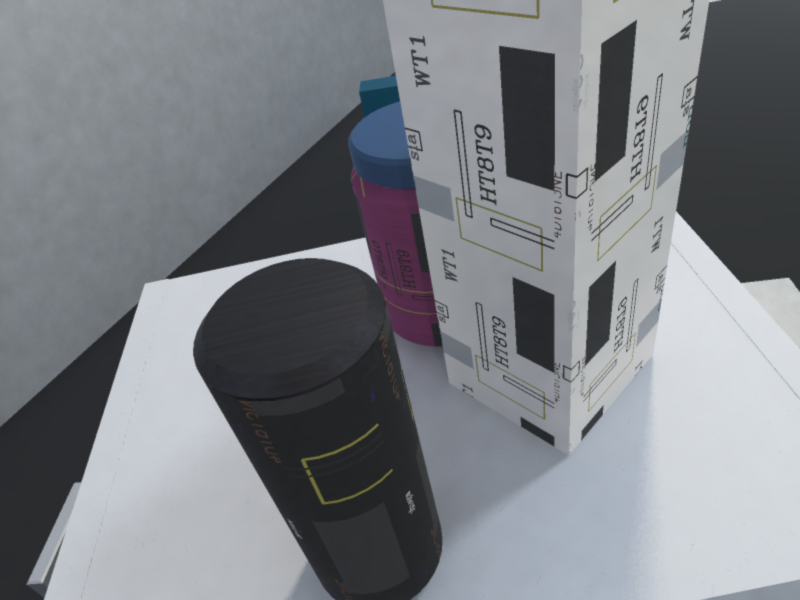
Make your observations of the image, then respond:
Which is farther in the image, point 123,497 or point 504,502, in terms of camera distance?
point 123,497

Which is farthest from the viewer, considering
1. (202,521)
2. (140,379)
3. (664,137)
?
(140,379)

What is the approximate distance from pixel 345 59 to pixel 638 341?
3993 mm

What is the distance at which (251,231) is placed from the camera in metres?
3.139

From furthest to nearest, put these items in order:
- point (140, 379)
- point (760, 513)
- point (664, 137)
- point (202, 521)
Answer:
point (140, 379) → point (202, 521) → point (760, 513) → point (664, 137)

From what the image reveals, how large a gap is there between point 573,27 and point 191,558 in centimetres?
24.7

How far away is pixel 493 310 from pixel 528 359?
0.081 ft

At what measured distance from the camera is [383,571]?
0.205m

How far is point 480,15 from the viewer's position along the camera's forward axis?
0.164 m

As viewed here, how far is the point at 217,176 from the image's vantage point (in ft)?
10.246

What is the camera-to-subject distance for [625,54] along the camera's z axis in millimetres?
166

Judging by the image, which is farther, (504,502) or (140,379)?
(140,379)

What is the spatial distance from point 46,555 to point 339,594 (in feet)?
4.548

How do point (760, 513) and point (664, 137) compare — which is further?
point (760, 513)

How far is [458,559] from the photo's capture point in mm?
238

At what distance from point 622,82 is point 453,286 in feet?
0.349

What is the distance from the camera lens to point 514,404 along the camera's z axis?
271 mm

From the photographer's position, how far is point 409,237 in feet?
0.896

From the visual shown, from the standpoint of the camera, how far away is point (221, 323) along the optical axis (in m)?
0.160

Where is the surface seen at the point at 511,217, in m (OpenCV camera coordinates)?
(0.037, -0.028, 0.202)

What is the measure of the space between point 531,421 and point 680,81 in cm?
14.9

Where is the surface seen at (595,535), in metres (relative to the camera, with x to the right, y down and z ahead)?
(0.077, 0.093, 0.236)

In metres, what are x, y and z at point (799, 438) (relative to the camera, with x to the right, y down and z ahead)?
(0.168, 0.058, 0.252)
